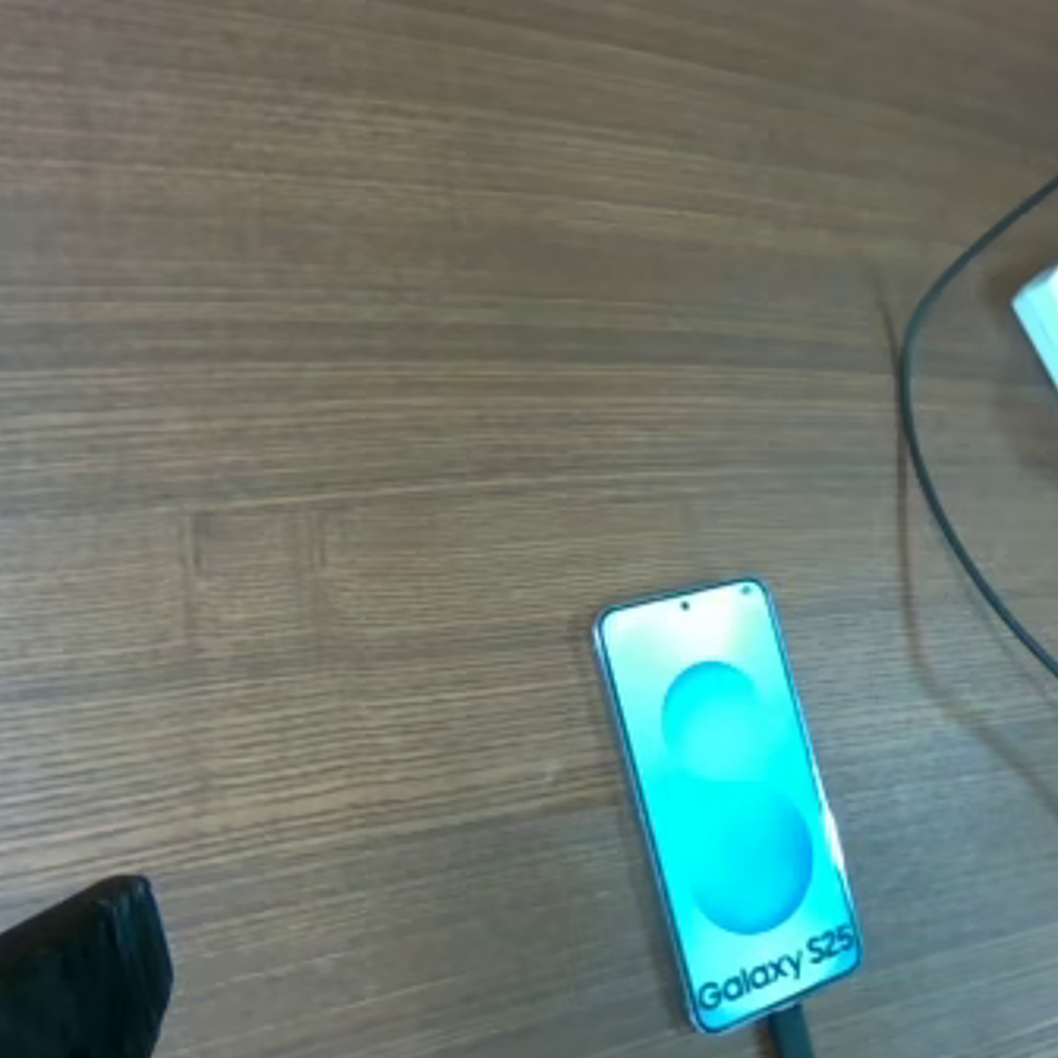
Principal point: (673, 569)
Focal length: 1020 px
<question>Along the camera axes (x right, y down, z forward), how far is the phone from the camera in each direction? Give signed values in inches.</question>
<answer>[0.3, 1.2, 14.2]</answer>
